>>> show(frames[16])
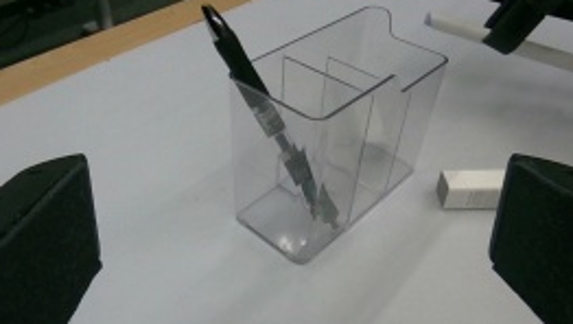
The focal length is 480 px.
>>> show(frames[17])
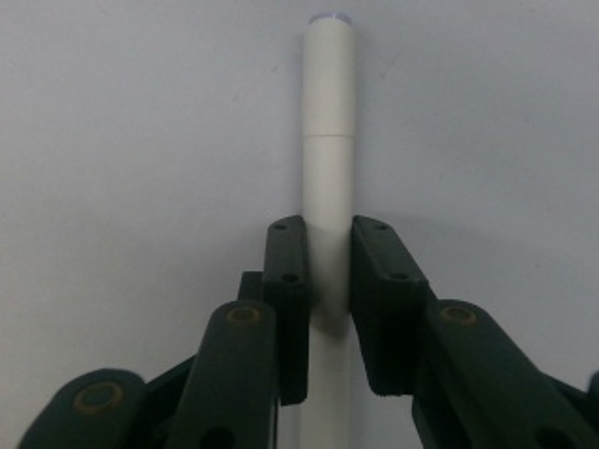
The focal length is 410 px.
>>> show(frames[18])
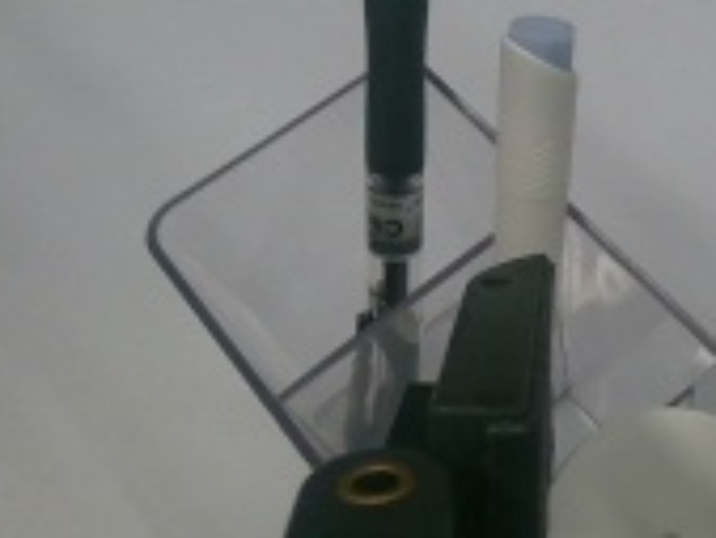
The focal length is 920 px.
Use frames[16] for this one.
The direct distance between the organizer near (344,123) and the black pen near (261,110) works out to 4 cm.
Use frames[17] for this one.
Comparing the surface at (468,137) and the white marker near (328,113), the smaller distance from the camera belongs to the white marker near (328,113).
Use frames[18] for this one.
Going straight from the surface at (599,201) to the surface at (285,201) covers 12 cm.
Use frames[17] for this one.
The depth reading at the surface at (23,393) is 11 cm.
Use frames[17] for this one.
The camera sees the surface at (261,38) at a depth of 10 cm.
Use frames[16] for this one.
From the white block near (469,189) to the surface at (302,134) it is 14 cm.
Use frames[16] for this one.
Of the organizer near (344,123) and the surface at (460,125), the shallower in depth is the organizer near (344,123).
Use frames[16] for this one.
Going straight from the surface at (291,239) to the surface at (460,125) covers 20 cm.
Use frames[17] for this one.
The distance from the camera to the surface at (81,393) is 5 cm.
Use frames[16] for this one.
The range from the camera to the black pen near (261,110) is 23 cm.
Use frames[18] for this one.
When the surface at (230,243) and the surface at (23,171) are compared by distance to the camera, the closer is the surface at (230,243).
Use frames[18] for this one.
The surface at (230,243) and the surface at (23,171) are 17 cm apart.
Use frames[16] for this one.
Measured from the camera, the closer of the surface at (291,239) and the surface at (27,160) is the surface at (291,239).
